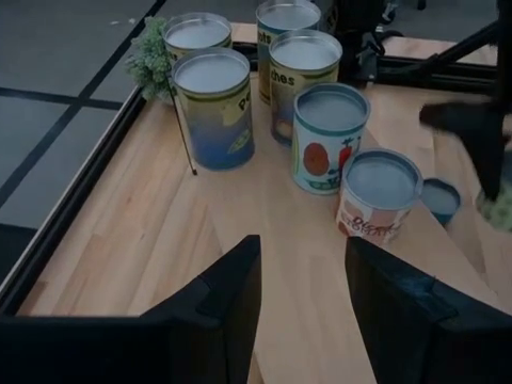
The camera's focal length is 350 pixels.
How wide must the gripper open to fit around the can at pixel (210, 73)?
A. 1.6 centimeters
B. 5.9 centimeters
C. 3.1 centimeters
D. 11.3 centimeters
B

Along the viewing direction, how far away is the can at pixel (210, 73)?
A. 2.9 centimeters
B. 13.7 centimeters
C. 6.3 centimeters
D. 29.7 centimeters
D

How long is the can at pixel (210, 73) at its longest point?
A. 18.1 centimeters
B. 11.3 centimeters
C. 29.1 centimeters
B

